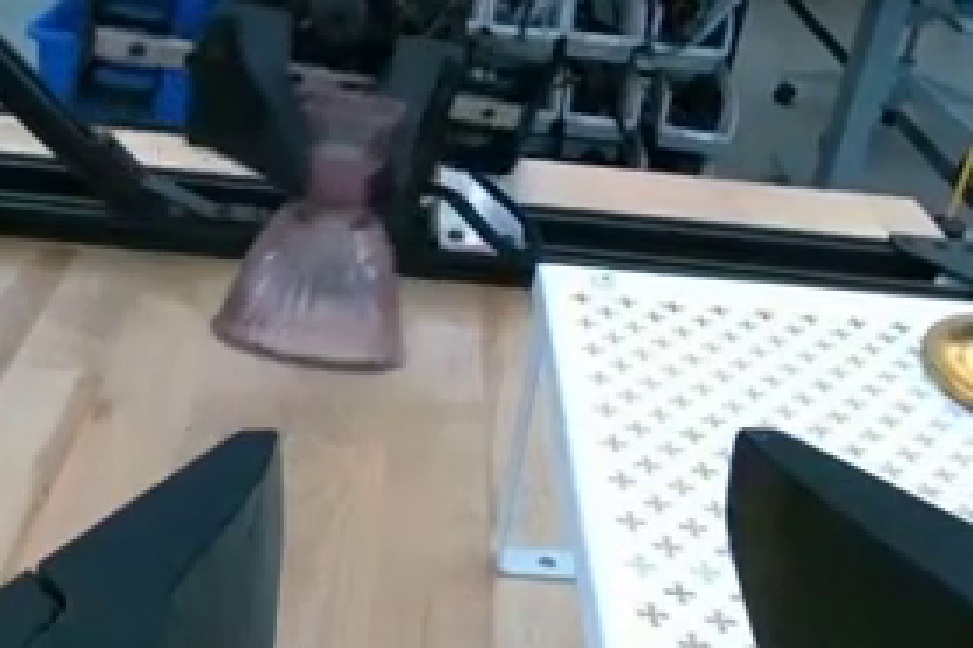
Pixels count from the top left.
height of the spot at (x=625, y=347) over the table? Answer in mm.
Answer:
137 mm
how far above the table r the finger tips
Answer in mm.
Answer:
259 mm
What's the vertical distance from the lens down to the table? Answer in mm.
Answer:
328 mm
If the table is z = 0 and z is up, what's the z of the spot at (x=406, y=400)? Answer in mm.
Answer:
0 mm
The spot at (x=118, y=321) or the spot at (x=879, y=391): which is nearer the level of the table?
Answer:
The spot at (x=118, y=321)
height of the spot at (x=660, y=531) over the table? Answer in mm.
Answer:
137 mm
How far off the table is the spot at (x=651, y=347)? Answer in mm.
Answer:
137 mm
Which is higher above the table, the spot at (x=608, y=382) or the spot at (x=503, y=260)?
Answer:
The spot at (x=608, y=382)
